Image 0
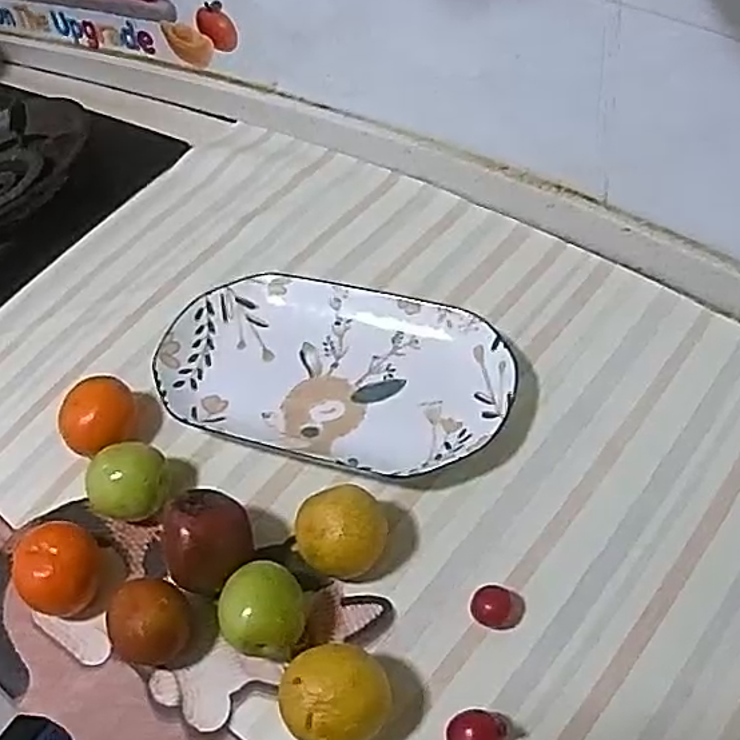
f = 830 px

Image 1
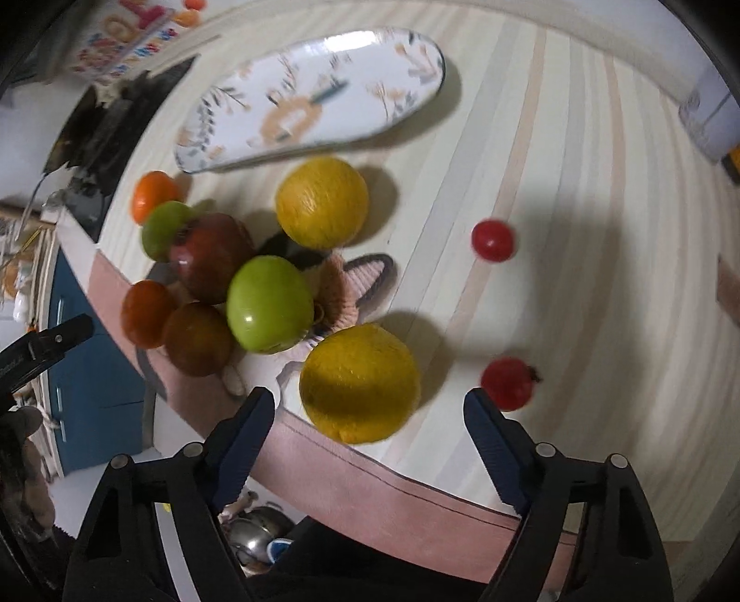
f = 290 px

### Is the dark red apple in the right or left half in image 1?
left

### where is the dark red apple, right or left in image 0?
left

